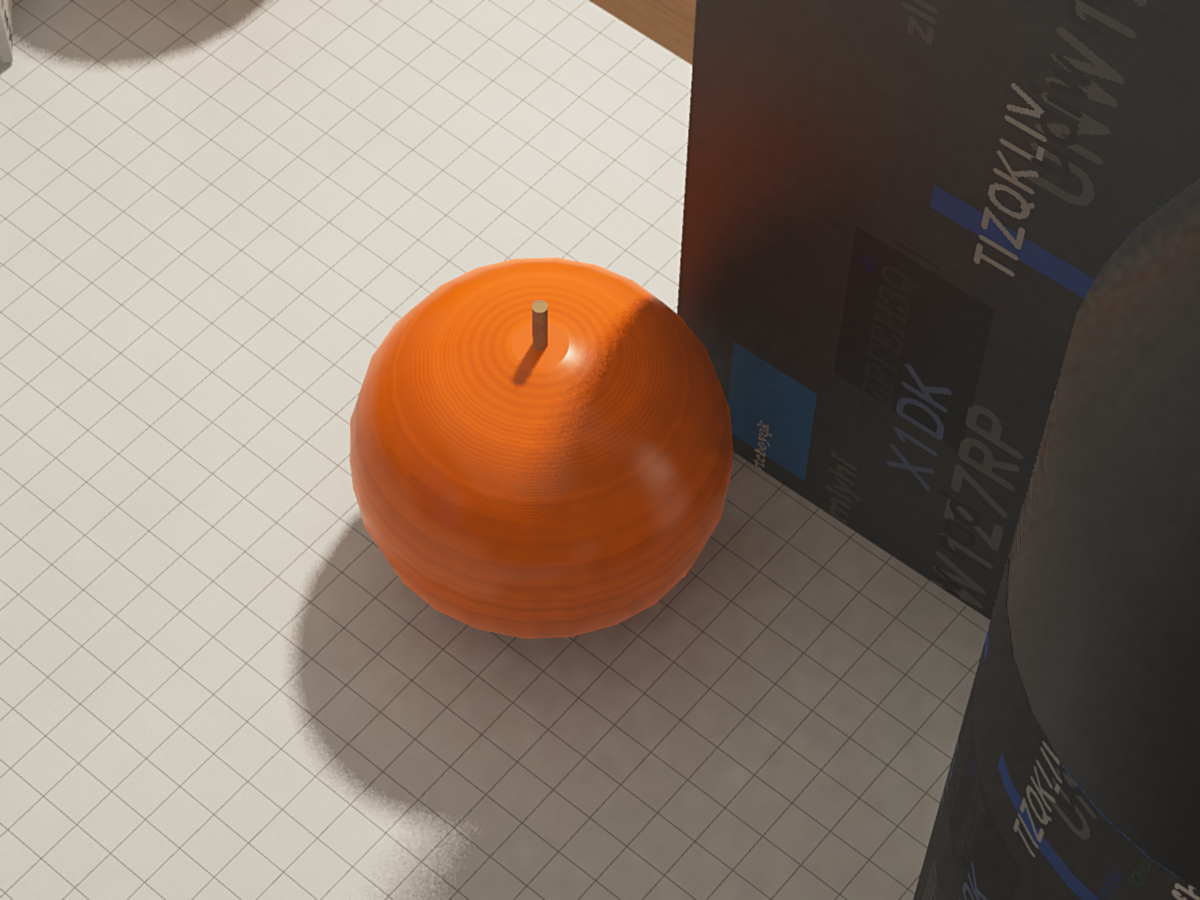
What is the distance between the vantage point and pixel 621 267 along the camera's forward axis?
0.49 meters

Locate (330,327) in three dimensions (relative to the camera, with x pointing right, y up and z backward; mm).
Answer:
(-51, 23, -486)

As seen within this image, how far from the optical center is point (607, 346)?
412 mm

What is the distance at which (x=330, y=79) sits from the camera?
52.1 centimetres

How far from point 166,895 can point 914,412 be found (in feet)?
0.48

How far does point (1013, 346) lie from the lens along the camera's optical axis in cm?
39.2

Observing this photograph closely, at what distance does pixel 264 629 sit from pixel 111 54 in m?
0.14

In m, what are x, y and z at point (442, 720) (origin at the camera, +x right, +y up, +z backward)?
(-0.027, -0.046, -0.440)

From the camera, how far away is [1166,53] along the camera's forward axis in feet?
1.08

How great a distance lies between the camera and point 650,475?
0.41 metres

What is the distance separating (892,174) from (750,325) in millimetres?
61

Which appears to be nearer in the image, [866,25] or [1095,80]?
[1095,80]

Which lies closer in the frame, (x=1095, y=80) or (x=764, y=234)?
(x=1095, y=80)

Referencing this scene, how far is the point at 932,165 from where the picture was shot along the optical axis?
375mm

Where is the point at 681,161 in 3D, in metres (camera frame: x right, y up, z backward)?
(0.016, 0.057, -0.510)

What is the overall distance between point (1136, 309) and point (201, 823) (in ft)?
0.76

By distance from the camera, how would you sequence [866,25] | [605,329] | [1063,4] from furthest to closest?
[605,329], [866,25], [1063,4]

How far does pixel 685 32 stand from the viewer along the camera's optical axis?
1.62m

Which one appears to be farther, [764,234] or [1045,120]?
[764,234]

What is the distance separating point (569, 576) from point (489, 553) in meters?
0.01

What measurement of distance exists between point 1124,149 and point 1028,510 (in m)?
0.09

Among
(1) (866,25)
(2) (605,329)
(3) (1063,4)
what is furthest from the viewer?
(2) (605,329)

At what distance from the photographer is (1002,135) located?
0.36m
